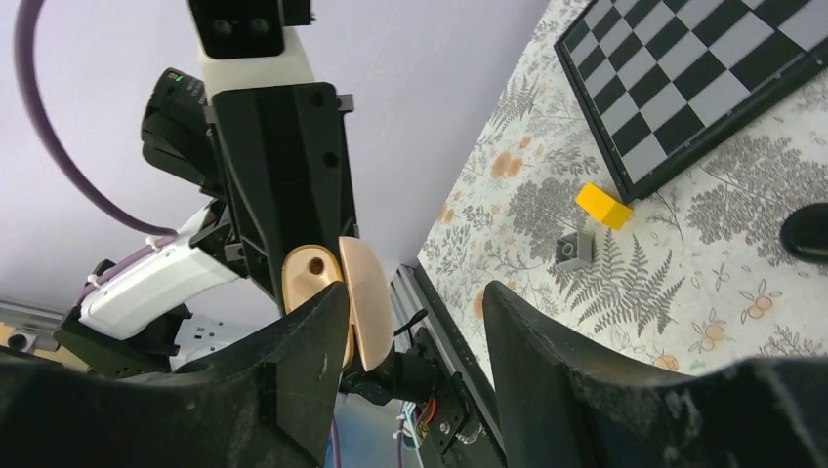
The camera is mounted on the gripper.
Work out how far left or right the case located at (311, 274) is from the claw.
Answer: About 42 millimetres left, I think.
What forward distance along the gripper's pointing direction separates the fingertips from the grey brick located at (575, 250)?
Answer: Around 182 millimetres forward.
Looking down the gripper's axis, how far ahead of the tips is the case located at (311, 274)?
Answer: Looks like 16 millimetres.
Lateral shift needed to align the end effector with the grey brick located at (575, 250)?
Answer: Just about 160 millimetres right.
